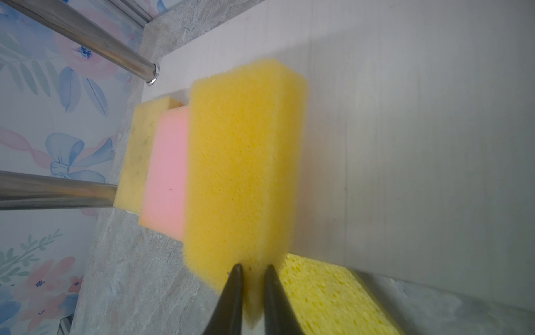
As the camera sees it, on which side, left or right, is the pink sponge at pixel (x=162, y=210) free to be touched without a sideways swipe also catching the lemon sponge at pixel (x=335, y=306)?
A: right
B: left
B
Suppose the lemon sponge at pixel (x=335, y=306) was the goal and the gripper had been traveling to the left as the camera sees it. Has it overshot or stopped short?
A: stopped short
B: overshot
B
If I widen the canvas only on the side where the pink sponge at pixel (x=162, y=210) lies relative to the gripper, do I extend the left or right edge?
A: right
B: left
B
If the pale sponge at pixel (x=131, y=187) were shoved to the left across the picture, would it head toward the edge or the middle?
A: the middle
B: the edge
B
